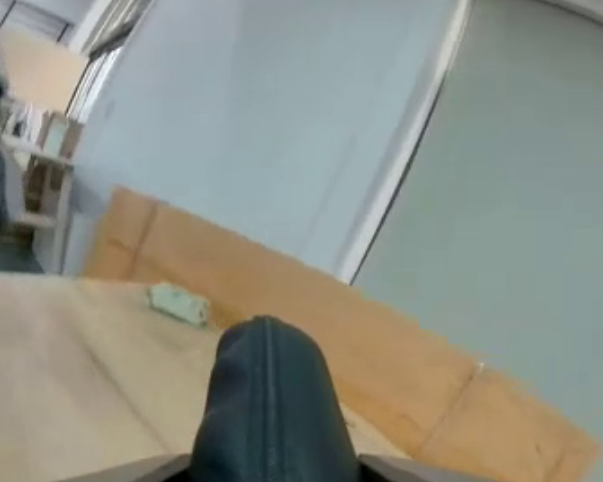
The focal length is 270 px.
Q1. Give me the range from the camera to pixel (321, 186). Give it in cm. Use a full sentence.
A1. From the lens, pixel (321, 186) is about 82.7 cm away.

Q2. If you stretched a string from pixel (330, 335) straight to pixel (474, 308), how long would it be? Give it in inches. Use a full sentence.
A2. The 3D distance between pixel (330, 335) and pixel (474, 308) comes to 17.3 in.

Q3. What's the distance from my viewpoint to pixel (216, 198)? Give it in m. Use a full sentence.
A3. The camera sees pixel (216, 198) at a depth of 0.987 m.

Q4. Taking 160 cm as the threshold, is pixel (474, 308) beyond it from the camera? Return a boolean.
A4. False

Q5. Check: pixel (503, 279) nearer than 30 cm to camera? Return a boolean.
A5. False

